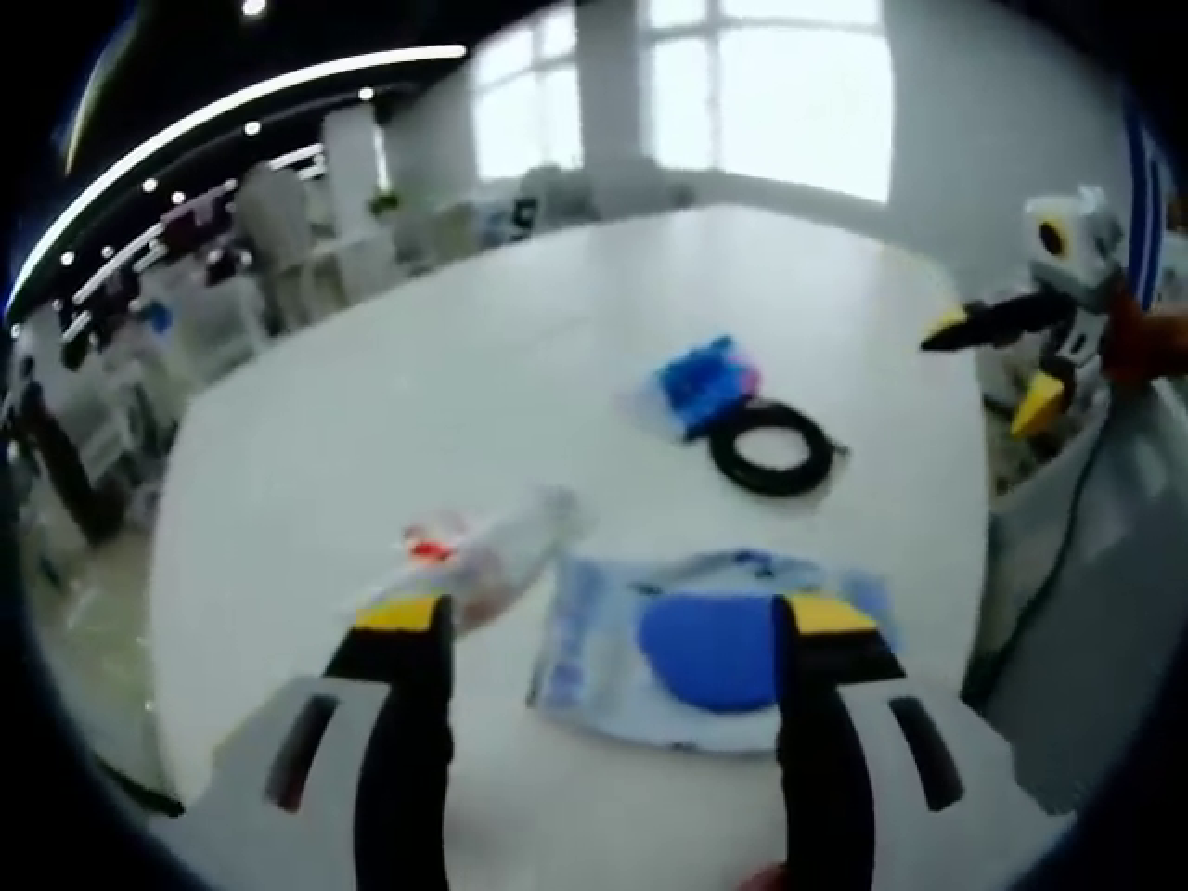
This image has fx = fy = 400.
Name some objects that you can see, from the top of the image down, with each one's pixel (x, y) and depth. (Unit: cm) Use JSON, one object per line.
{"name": "blue plastic package", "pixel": [708, 381], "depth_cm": 37.7}
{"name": "black cable coil", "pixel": [723, 435], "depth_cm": 32.9}
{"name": "clear plastic bag", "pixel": [485, 567], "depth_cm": 21.5}
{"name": "blue and white packet", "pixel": [593, 672], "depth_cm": 17.8}

